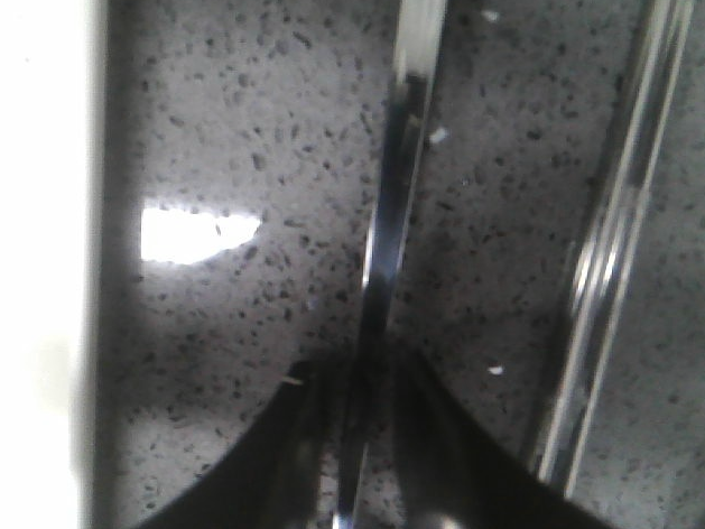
**Say the depth of the spot at (435, 509).**
6.6cm.

**The spot at (558, 424) vs the spot at (251, 61): how much deeper into the scene is the first?**
2.6cm.

**From the camera, how far is the spot at (110, 279)?**
11.4cm.

**What depth would a depth sensor at the camera report for the spot at (575, 194)?**
11.5cm.

**Work out how far the spot at (333, 192) is from the camera's viewpoint.**
11.2cm.

**depth of the spot at (528, 279)**
12.0cm.

